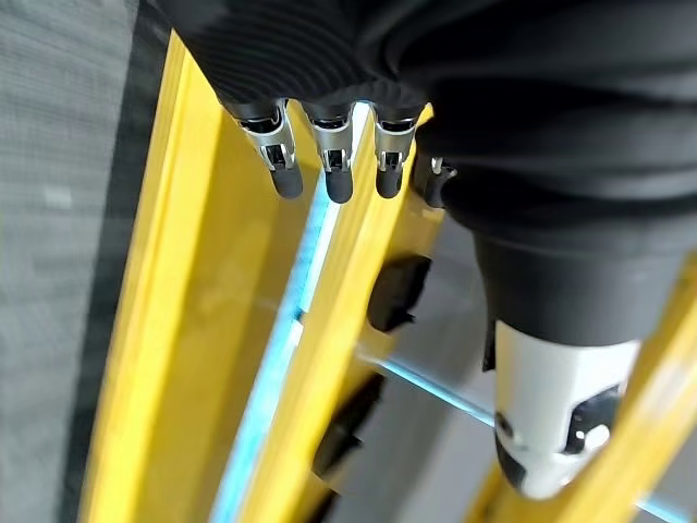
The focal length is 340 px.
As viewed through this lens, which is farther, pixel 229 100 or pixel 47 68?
pixel 47 68

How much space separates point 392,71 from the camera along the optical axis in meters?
0.066

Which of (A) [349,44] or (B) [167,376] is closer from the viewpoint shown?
(A) [349,44]

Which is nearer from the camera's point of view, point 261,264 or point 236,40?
point 236,40

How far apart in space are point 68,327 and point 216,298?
298mm

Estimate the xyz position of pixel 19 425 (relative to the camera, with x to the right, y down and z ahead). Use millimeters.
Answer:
(-590, 254, 591)

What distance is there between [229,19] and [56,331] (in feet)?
2.370

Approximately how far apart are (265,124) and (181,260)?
0.380 meters

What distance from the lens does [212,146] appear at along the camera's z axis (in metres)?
0.420

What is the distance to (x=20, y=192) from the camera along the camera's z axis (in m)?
0.472

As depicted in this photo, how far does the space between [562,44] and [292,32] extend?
0.171 ft

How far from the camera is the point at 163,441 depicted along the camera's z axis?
22.43 inches

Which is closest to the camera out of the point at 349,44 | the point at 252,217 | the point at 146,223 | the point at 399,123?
the point at 349,44

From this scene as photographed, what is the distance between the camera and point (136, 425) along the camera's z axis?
50.0 centimetres

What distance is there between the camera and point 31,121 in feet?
1.488

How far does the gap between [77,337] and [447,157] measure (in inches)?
30.53

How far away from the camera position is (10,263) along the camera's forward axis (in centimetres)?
49.4

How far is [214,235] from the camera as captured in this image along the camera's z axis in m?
0.482

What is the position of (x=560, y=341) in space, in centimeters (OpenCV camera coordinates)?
(3.9, 1.2, 6.5)

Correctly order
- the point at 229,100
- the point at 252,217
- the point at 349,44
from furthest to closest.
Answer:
the point at 252,217
the point at 229,100
the point at 349,44

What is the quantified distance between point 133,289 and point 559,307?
47.6 centimetres

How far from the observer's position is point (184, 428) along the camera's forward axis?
23.63 inches

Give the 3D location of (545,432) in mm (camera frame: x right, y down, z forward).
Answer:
(43, 34, 77)
